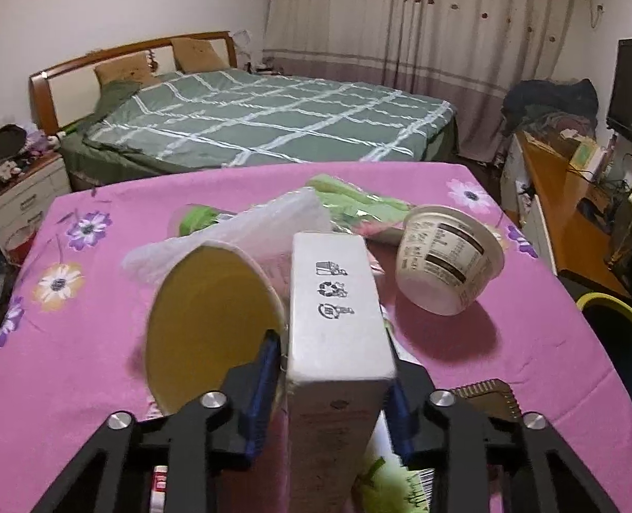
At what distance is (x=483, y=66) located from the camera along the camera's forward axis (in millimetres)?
2147

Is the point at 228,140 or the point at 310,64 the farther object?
the point at 310,64

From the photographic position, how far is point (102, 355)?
20.2 centimetres

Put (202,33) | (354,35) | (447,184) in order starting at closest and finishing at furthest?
(447,184)
(202,33)
(354,35)

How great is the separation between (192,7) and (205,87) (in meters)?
1.017

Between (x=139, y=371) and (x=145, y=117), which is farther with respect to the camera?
(x=145, y=117)

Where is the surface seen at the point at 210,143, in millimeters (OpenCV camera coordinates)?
(-378, -406, 1039)

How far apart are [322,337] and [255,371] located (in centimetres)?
2.3

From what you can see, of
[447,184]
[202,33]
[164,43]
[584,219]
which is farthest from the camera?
[202,33]

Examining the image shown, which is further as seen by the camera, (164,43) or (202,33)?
(202,33)

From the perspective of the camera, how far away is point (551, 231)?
2.389 ft

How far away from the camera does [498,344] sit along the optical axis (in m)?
0.229

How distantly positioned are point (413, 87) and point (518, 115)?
44.42 inches

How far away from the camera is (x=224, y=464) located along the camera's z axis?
61mm

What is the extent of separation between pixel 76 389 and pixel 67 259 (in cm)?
17.6

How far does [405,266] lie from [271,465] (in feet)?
0.550

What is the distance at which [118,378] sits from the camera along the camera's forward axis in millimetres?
190

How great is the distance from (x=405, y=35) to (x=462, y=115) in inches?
36.69

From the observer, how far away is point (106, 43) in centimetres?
149.9

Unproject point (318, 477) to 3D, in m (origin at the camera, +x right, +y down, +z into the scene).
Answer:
(0.001, 0.091, 0.108)

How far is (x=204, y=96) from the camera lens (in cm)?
179.6

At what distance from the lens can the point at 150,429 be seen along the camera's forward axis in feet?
0.218

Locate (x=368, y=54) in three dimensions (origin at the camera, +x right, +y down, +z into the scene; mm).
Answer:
(495, -1963, 2586)
